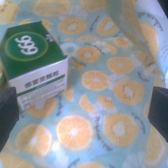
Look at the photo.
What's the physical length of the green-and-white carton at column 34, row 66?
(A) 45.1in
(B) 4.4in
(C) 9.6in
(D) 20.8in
B

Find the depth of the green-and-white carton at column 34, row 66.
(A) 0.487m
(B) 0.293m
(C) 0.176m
C

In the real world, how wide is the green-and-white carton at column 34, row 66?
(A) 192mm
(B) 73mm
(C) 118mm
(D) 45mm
B

